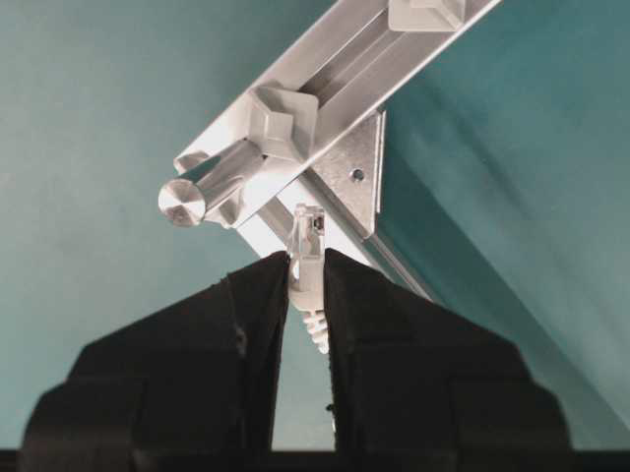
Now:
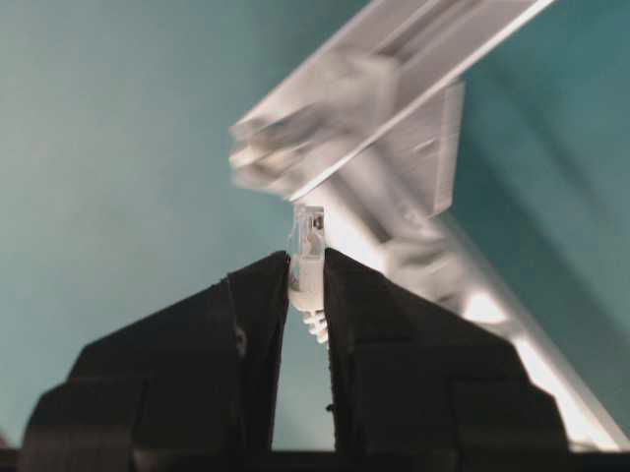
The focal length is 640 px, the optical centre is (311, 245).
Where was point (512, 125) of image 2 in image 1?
[443, 144]
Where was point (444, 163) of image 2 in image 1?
[375, 187]
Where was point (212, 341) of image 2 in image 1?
on the gripper
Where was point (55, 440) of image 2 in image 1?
on the gripper
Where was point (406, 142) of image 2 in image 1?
[337, 167]
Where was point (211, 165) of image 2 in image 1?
hidden
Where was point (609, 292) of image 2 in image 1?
[541, 299]
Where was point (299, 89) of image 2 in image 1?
[232, 123]
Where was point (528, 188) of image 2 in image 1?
[461, 203]
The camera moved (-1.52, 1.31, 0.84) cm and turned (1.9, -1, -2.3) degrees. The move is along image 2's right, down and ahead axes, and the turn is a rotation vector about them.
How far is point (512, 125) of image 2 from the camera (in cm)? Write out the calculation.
Same point in image 1: (443, 144)
Lens distortion: small
Corrected for the turn = (443, 144) rotated by (-1.9, 1, 2.3) degrees = (458, 171)
Parallax in x = 458 - 512 = -54 px
Pixels from centre = 458 - 311 = 147 px
Depth = (focal length * move right - pixels from centre * move ahead) / parallax = (640 * (-1.52) - 147 * 0.84) / (-54) = (-972.8 - 123.48) / (-54) = -1096.28 / (-54) = 20.3 cm
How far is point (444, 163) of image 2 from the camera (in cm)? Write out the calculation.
Same point in image 1: (375, 187)
Lens distortion: small
Corrected for the turn = (375, 187) rotated by (-1.9, 1, 2.3) degrees = (388, 211)
Parallax in x = 388 - 444 = -56 px
Pixels from centre = 388 - 311 = 77 px
Depth = (focal length * move right - pixels from centre * move ahead) / parallax = (640 * (-1.52) - 77 * 0.84) / (-56) = (-972.8 - 64.68) / (-56) = -1037.48 / (-56) = 18.5 cm
